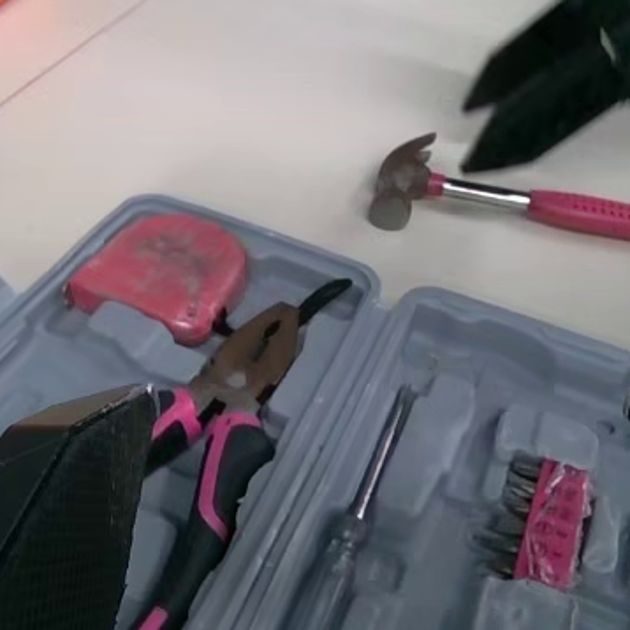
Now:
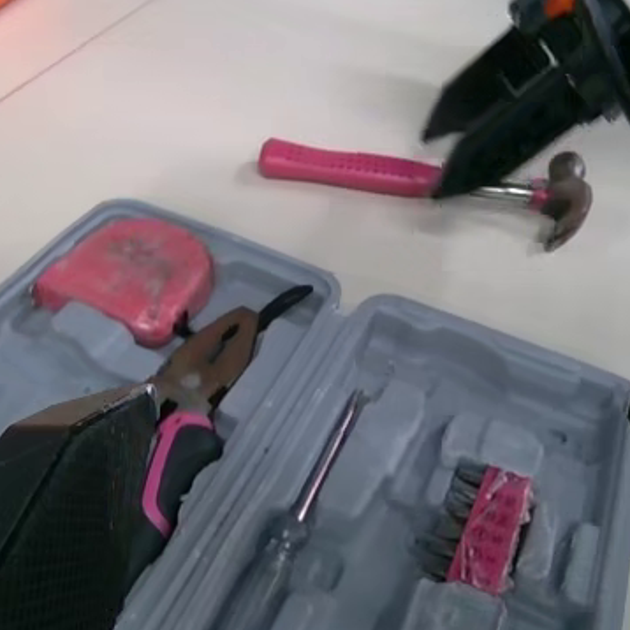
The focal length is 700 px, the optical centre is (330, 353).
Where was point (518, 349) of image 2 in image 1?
[563, 339]
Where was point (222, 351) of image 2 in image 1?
[265, 347]
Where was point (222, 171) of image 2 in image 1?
[251, 164]
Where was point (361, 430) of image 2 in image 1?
[414, 426]
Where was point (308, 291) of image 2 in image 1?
[347, 284]
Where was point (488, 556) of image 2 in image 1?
[554, 551]
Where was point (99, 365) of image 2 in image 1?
[139, 365]
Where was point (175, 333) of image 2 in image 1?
[214, 331]
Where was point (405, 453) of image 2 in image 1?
[459, 448]
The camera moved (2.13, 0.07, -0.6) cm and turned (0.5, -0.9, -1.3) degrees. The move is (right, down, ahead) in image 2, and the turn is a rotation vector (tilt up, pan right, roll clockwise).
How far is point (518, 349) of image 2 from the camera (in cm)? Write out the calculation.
Same point in image 1: (563, 339)
Lens distortion: small
With the camera's turn undone = (563, 339) rotated by (-0.5, 0.9, 1.3) degrees = (575, 350)
Parallax in x = 575 - 518 = 57 px
Pixels from centre = 575 - 330 = 245 px
Depth = (focal length × move right - pixels from centre × move ahead) / parallax = (700 × 2.13 - 245 × (-0.6)) / 57 = (1491 - (-147)) / 57 = 1638 / 57 = 28.7 cm
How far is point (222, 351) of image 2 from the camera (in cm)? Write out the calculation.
Same point in image 1: (265, 347)
Lens distortion: small
With the camera's turn undone = (265, 347) rotated by (-0.5, 0.9, 1.3) degrees = (276, 352)
Parallax in x = 276 - 222 = 54 px
Pixels from centre = 276 - 330 = -54 px
Depth = (focal length × move right - pixels from centre × move ahead) / parallax = (700 × 2.13 - (-54) × (-0.6)) / 54 = (1491 - 32.4) / 54 = 1458.6 / 54 = 27.0 cm
